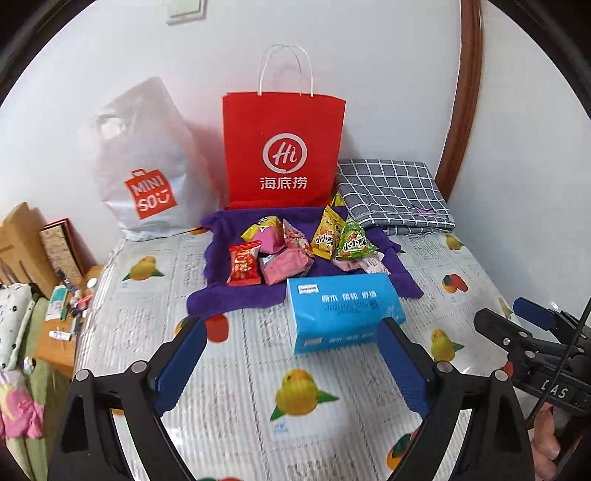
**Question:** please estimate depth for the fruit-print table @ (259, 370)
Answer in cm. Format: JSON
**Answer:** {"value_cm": 26.6}

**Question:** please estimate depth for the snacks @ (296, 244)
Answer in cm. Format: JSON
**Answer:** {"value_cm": 38.1}

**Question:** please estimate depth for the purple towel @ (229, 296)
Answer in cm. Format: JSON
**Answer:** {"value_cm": 31.3}

